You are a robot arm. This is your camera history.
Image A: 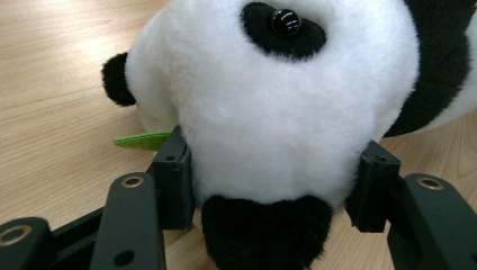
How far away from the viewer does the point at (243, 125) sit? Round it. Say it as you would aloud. eight centimetres
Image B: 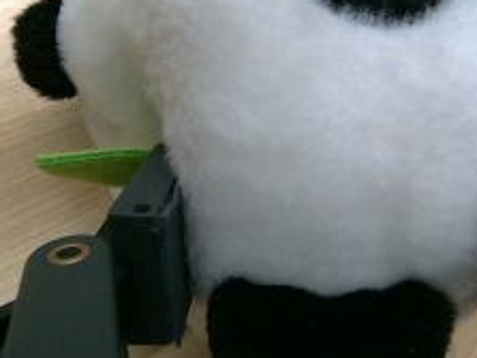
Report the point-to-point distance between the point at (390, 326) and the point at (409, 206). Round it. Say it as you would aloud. two centimetres
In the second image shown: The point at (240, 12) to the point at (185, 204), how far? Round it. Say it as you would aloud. four centimetres
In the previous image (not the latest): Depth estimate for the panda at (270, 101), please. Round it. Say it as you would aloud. eight centimetres
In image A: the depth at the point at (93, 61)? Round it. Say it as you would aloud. eighteen centimetres
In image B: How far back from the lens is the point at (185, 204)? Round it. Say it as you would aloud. nine centimetres
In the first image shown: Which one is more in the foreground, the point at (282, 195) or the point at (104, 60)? the point at (282, 195)
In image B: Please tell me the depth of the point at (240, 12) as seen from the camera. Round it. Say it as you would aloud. eight centimetres
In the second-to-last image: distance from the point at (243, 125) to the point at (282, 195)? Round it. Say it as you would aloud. three centimetres
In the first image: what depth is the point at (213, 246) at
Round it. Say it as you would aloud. eight centimetres
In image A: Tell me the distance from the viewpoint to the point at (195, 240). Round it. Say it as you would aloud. twelve centimetres
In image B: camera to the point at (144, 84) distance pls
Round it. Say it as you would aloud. nine centimetres
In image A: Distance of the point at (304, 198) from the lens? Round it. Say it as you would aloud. eight centimetres
